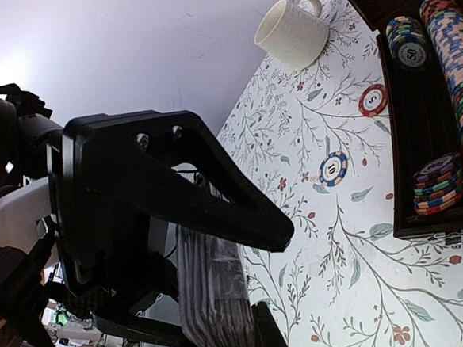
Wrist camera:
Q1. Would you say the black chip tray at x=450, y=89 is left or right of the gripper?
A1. Right.

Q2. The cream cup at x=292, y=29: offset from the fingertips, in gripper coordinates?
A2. Right by 9 centimetres, up by 13 centimetres, forward by 34 centimetres.

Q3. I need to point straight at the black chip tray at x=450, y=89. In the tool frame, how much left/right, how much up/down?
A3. Right by 15 centimetres, up by 8 centimetres.

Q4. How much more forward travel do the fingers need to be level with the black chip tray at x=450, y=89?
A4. 9 centimetres.

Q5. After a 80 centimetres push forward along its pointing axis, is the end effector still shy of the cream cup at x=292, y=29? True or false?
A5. False.

